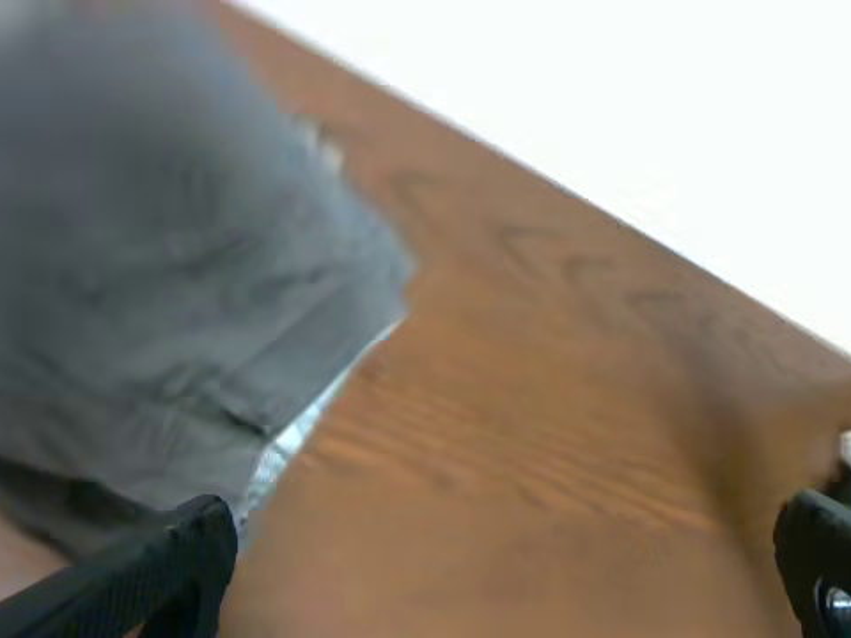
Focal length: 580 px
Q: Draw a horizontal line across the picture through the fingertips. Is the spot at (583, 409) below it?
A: No.
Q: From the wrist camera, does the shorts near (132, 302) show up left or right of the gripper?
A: Pretty sure it's left.
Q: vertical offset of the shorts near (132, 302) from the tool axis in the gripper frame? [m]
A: The gripper should go 0.04 metres down.
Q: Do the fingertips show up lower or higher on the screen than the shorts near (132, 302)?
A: The fingertips are lower in the shot.
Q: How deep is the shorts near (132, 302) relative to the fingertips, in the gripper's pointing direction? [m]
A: It's 0.17 metres.
